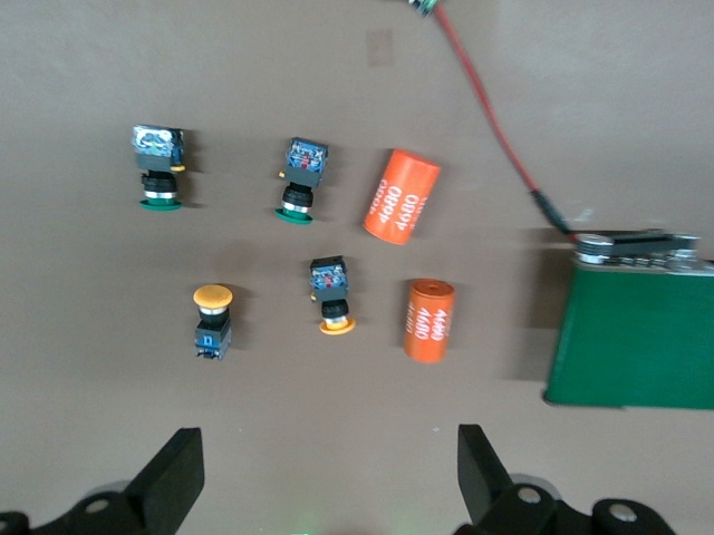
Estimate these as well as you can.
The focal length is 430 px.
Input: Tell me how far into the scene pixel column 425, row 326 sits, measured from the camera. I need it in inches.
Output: 17.5 inches
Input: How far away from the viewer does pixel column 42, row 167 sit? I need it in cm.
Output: 43.3 centimetres
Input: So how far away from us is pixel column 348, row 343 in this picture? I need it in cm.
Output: 50.6 centimetres
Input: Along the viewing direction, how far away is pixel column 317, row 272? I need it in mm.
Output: 445 millimetres
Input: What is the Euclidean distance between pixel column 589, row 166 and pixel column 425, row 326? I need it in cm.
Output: 22.5 centimetres
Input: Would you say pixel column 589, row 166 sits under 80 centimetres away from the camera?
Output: yes
